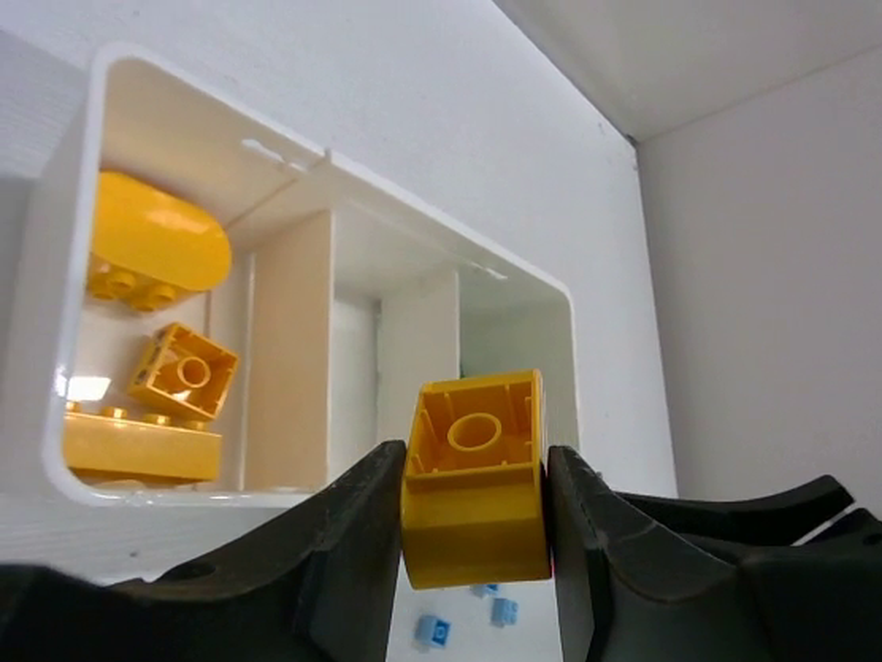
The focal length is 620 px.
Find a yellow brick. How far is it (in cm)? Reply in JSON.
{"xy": [475, 524], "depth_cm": 13.0}
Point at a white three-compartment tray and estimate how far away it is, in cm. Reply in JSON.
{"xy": [294, 350], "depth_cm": 27.9}
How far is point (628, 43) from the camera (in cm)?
69.8
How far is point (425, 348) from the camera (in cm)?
35.0
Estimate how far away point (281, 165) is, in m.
0.248
